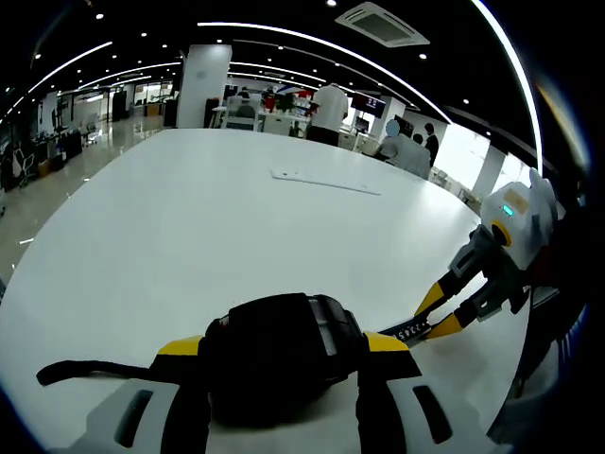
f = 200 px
the tape measure seen at (412, 330) distance from the spot at pixel (194, 103): 548.1 cm
the tape measure seen at (412, 330) depth estimate: 16.9 cm
more distant of the spot at pixel (310, 235) / the spot at pixel (272, 102): the spot at pixel (272, 102)
less depth (the spot at pixel (267, 168) vs the spot at pixel (261, 138)): the spot at pixel (267, 168)
excess range of the spot at pixel (253, 280) relative to the spot at pixel (156, 301): 4.7 cm
the spot at pixel (310, 235) to the spot at pixel (272, 102) straight line: 356.1 cm
real distance the spot at pixel (267, 168) to the spot at pixel (261, 138): 37.2 cm
